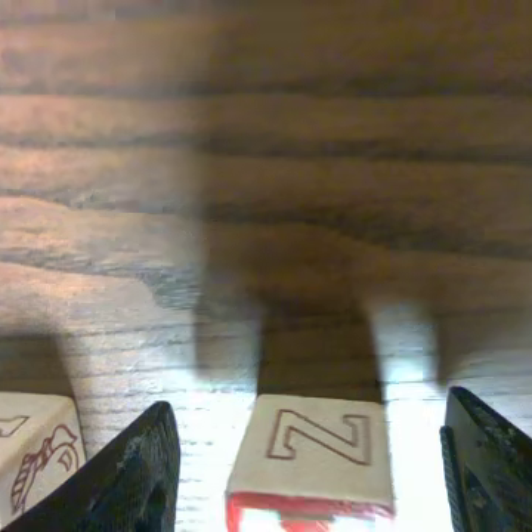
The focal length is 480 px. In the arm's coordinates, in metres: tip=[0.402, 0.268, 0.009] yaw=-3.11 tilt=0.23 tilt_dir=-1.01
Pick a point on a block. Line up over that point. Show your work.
Block: pixel (309, 481)
Going straight down, the gripper lands at: (298, 439)
Gap right in the image ≈ 0.004 m
Gap up in the image ≈ -0.002 m
Image right, in the arm's axes = (cos(yaw), sin(yaw)) = (cos(-3.11), sin(-3.11)) = (-1.000, -0.032)
Image up, in the arm's axes = (-sin(yaw), cos(yaw)) = (0.032, -1.000)
Move = gap right × image right + gap up × image up = 0.004 × (-1.000, -0.032) + (-0.002) × (0.032, -1.000) = (-0.004, 0.002) m
New position = tip + move = (0.402, 0.268) + (-0.004, 0.002) = (0.398, 0.270) m
Length of the move = √((-0.004)² + 0.002²) = 0.004 m
Lined up already (within 0.02 m)? 0.004 < 0.02, so yes
